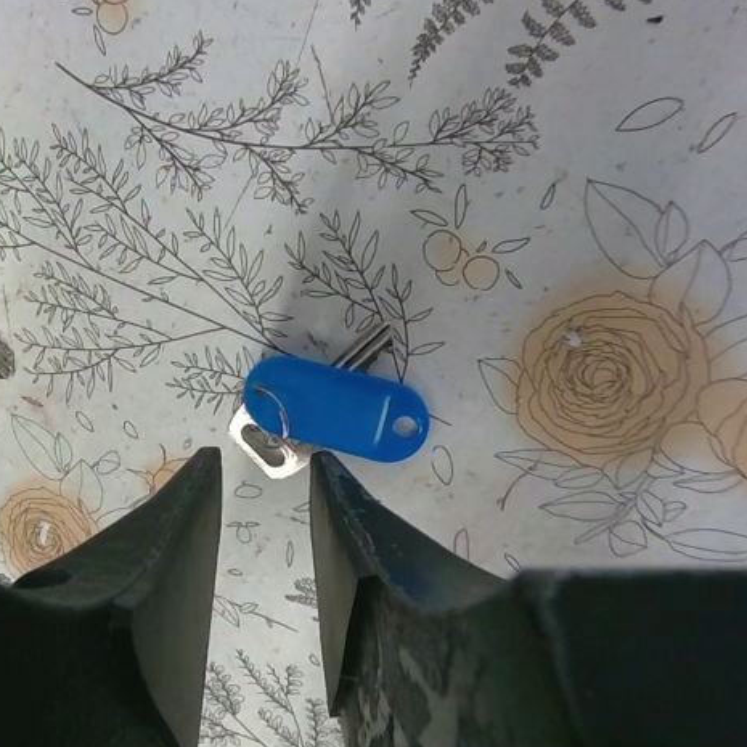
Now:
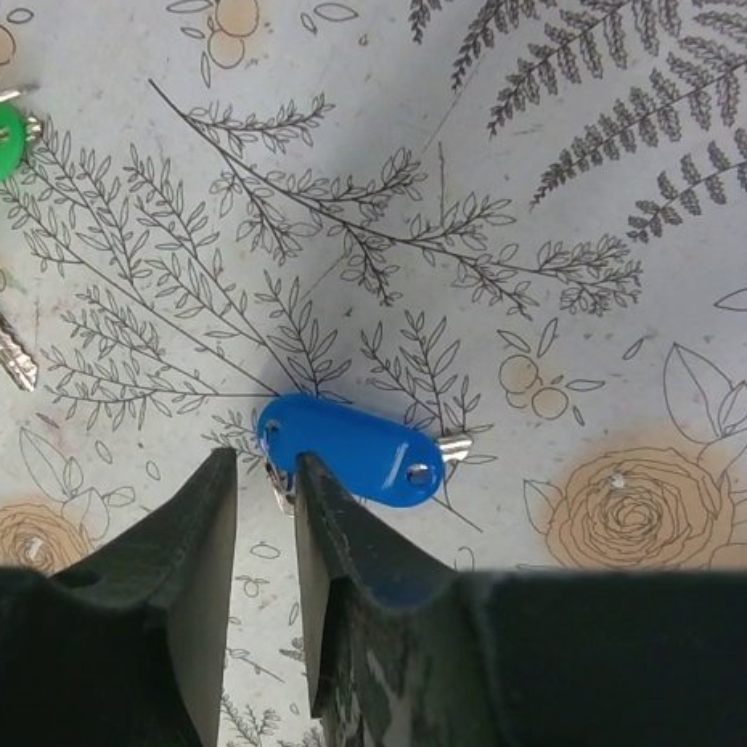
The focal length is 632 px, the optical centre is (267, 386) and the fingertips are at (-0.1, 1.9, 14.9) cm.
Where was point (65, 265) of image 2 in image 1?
[19, 250]
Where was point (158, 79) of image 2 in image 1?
[62, 60]
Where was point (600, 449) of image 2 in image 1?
[545, 309]
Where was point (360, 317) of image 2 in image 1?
[281, 231]
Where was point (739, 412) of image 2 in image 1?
[677, 235]
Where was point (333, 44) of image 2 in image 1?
out of view
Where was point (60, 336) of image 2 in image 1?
[27, 317]
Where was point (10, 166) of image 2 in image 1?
out of view
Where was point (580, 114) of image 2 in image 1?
out of view
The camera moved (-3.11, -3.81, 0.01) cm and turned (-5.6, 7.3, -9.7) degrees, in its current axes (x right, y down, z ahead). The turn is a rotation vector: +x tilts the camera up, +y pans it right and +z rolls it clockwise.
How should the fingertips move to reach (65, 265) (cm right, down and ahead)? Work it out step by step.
Match in image 1: (19, 250)
Lens distortion: small
Corrected for the turn = (19, 250) rotated by (5.6, -7.3, 9.7) degrees = (-53, 122)
Parallax in y = 122 - 265 = -143 px
Pixels from centre = 122 - 386 = -264 px
Depth = (focal length · move down - pixels from centre · move ahead) / parallax = (632 · (-3.81) - (-264) · 0.01) / (-143) = (-2407.92 - (-2.64)) / (-143) = -2405.28 / (-143) = 16.8 cm
Right of the camera = (x - centre x) · depth / focal length = (65 - 267) · 16.8 / 632 = -5.4 cm
Down from the camera = (y - centre y) · depth / focal length = (265 - 386) · 16.8 / 632 = -3.2 cm
Offset = (right, down, depth) - fingertips = (-5.4, -3.2, 16.8) - (-0.1, 1.9, 14.9) = (-5.3, -5.1, 1.9) cm
If I closed now, would that point be between the fingertips? no
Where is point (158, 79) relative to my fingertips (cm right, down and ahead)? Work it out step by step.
Match in image 1: (62, 60)
Lens distortion: small
Corrected for the turn = (62, 60) rotated by (5.6, -7.3, 9.7) degrees = (24, -82)
Parallax in y = -82 - 79 = -161 px
Pixels from centre = -82 - 386 = -468 px
Depth = (focal length · move down - pixels from centre · move ahead) / parallax = (632 · (-3.81) - (-468) · 0.01) / (-161) = (-2407.92 - (-4.68)) / (-161) = -2403.24 / (-161) = 14.9 cm
Right of the camera = (x - centre x) · depth / focal length = (158 - 267) · 14.9 / 632 = -2.6 cm
Down from the camera = (y - centre y) · depth / focal length = (79 - 386) · 14.9 / 632 = -7.2 cm
Offset = (right, down, depth) - fingertips = (-2.6, -7.2, 14.9) - (-0.1, 1.9, 14.9) = (-2.5, -9.1, 0.0) cm
If I closed now, would that point be between the fingertips? no
